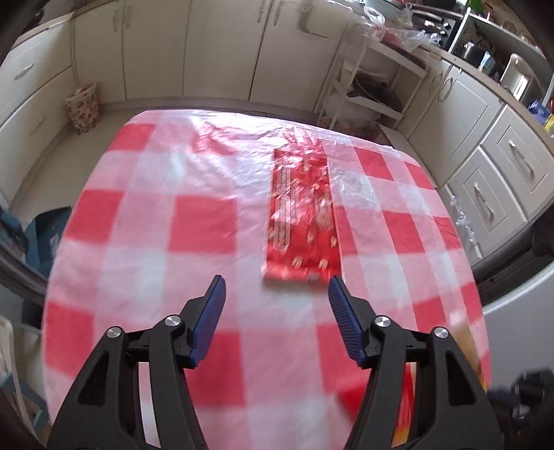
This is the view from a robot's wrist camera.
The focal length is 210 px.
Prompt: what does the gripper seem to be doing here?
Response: it looks like it's handling small cloths or flat items on a checked tablecloth in a kitchen.

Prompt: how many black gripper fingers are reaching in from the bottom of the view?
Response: two

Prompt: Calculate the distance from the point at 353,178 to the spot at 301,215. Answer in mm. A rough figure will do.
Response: 100 mm.

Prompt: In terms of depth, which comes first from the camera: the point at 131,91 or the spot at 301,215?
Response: The spot at 301,215.

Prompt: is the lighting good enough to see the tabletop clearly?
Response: yes, it's bright and clear

